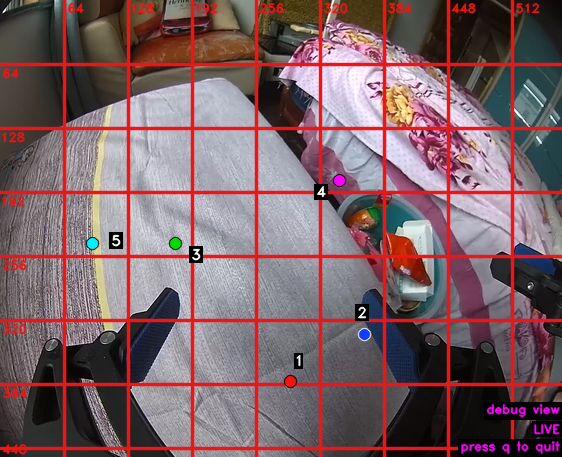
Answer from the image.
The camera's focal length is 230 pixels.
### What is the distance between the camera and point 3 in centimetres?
19.4

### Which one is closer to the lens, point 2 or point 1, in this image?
point 1

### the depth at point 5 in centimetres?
17.1

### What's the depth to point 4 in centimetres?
65.8

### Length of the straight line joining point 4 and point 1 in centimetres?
59.5

